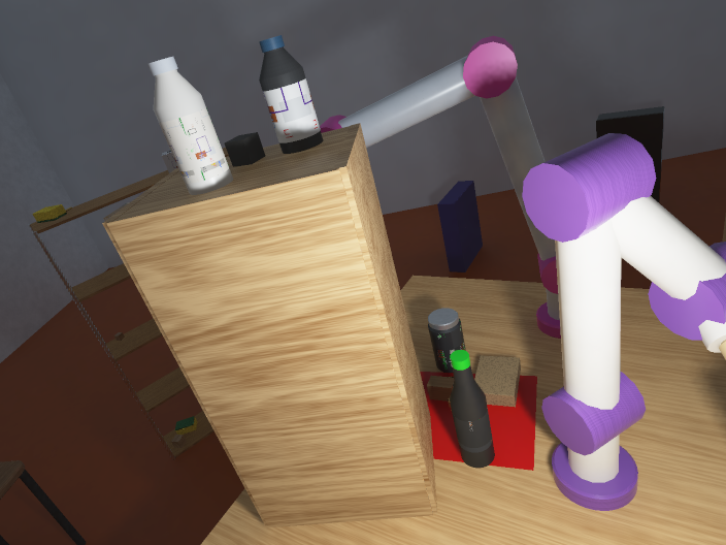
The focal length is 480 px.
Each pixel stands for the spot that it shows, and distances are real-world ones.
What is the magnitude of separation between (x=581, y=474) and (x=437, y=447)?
254 mm

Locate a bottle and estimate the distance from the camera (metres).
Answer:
(288, 98), 0.614 metres

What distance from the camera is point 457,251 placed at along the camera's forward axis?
2.886m

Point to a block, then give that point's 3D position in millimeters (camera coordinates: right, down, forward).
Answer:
(439,387), at (158, 238, 996)

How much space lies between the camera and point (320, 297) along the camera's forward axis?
59.9 cm

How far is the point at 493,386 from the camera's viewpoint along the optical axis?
3.191 feet

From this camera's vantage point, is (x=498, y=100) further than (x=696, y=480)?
Yes

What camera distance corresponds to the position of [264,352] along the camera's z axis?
64.8 cm

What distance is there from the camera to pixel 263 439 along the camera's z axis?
2.401 feet

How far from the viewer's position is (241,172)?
2.041 ft

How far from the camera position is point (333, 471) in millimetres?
756

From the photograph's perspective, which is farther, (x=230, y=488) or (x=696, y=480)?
(x=230, y=488)

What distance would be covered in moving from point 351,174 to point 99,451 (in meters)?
2.383

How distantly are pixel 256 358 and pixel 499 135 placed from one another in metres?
0.624

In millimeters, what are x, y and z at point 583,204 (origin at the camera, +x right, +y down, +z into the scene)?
(228, -70, 507)

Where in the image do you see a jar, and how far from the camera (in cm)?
[446, 337], 102.6 cm

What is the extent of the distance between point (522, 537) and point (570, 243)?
0.466m

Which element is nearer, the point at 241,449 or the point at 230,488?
the point at 241,449

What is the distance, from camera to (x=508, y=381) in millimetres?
975

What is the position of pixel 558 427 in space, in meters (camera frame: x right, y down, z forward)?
(0.291, 0.232, 0.723)
